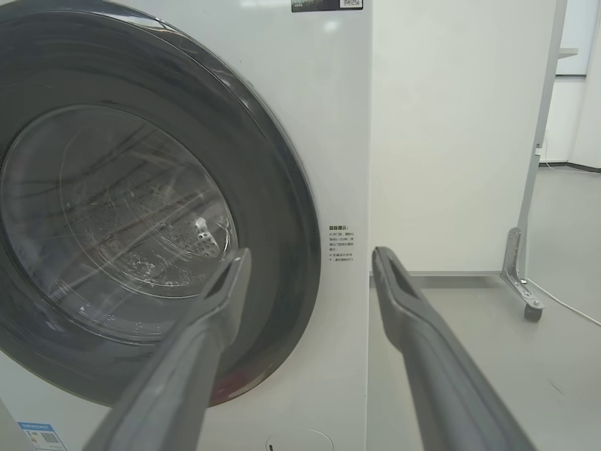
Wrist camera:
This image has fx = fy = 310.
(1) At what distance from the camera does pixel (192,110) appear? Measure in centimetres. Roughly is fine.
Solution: 32
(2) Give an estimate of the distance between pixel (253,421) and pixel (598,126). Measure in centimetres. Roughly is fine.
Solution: 421
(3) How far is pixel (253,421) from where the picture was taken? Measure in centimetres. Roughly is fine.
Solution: 48
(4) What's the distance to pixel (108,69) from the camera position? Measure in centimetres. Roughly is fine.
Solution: 31
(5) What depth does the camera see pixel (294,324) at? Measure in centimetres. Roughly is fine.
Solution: 39
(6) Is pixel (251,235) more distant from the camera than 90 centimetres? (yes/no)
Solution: No.
